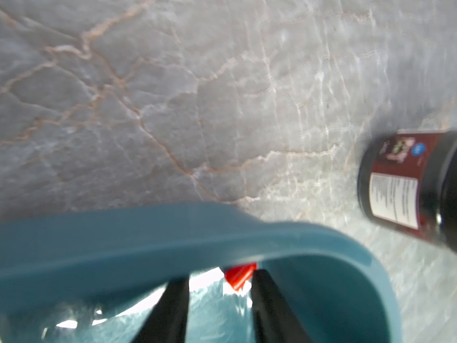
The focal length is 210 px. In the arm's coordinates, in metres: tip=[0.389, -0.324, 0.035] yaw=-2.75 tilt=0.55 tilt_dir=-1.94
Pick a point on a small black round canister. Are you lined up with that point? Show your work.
Small black round canister: at (434, 183)
Spot straight below the gripper: (203, 261)
Offset right in the picture ≈ 0.113 m
Offset up in the picture ≈ 0.039 m
Picture right, in the arm's axes = (cos(yaw), sin(yaw)) = (cos(-2.75), sin(-2.75)) = (-0.924, -0.382)
Picture up, in the arm's axes = (-sin(yaw), cos(yaw)) = (0.382, -0.924)
Move = offset right · picture right + offset up · picture up = 0.113 · (-0.924, -0.382) + 0.039 · (0.382, -0.924) = (-0.090, -0.079) m
Target = tip + move = (0.389, -0.324) + (-0.090, -0.079) = (0.299, -0.403) m
Distance to move = √((-0.090)² + (-0.079)²) = 0.120 m
Lined up (within 0.02 m)? 0.120 ≥ 0.02, so no
